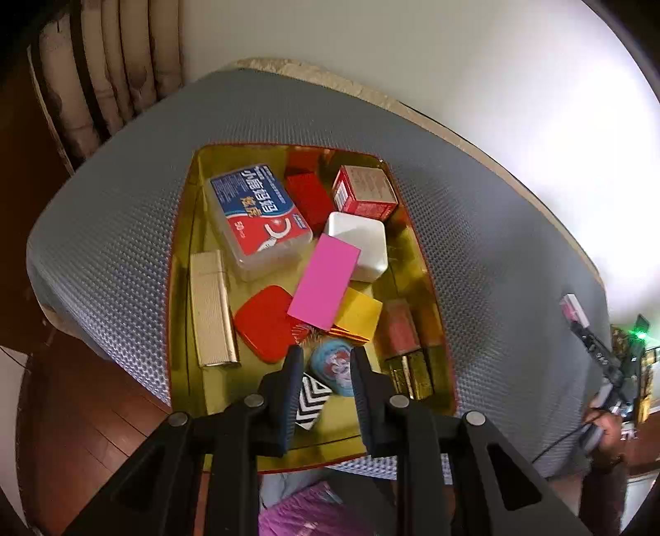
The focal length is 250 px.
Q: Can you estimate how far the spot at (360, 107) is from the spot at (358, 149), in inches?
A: Roughly 5.4 in in a straight line.
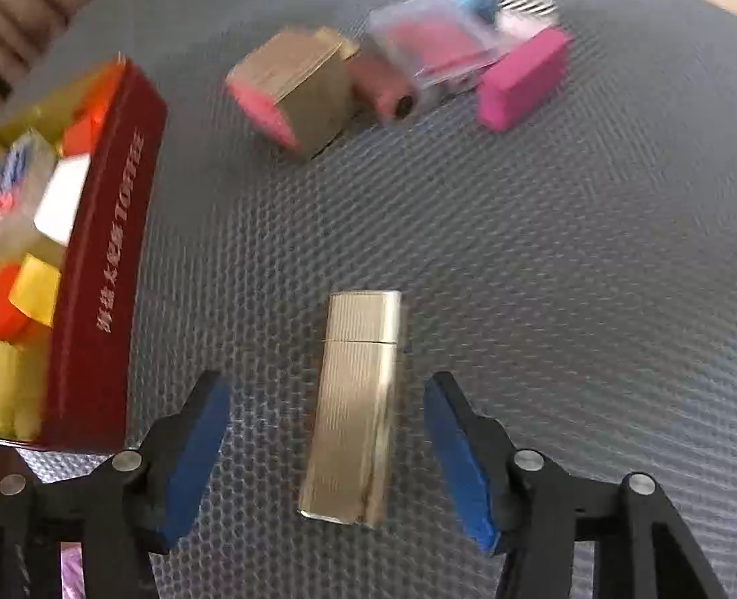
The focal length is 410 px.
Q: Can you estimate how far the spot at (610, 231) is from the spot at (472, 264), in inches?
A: Roughly 2.9 in in a straight line.
